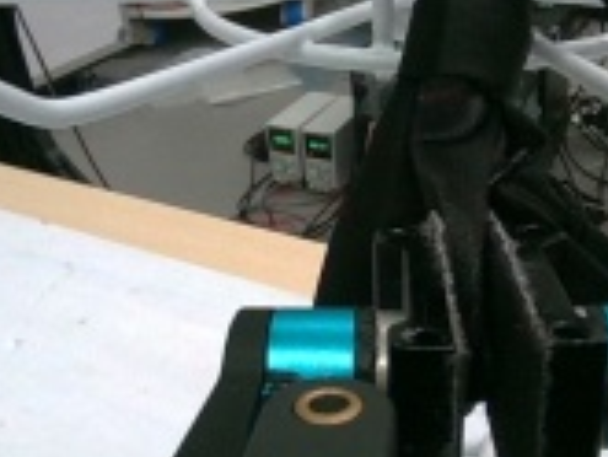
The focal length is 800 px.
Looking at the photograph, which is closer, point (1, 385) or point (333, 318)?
point (333, 318)

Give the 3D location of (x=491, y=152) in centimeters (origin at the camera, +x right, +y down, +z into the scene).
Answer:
(2.4, -1.0, 10.0)

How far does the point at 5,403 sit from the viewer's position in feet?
1.234

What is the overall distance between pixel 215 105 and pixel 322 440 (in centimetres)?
240.0

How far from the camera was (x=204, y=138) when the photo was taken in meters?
2.226

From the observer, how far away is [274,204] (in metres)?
1.857

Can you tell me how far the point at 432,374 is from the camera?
0.079 meters

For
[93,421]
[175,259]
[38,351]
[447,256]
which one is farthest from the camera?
[175,259]

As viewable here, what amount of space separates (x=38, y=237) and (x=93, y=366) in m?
0.140

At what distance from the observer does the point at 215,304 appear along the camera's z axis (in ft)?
1.393

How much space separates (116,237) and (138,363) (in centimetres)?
13.8

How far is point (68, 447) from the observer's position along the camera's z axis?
1.143 ft

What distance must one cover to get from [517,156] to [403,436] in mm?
43

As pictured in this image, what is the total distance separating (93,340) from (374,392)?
0.359 m

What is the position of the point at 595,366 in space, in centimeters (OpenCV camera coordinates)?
(2.8, 1.3, 7.5)

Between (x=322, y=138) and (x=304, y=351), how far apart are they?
1688mm

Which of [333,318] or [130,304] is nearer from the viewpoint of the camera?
[333,318]

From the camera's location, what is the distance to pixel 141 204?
0.549 meters

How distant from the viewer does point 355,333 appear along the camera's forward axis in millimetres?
84

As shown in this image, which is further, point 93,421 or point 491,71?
point 93,421

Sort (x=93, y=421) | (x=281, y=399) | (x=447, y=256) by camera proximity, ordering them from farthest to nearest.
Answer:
(x=93, y=421)
(x=447, y=256)
(x=281, y=399)

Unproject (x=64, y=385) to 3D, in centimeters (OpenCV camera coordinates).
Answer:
(-11.0, 7.3, 38.3)

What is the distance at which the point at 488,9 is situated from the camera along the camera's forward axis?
99 millimetres
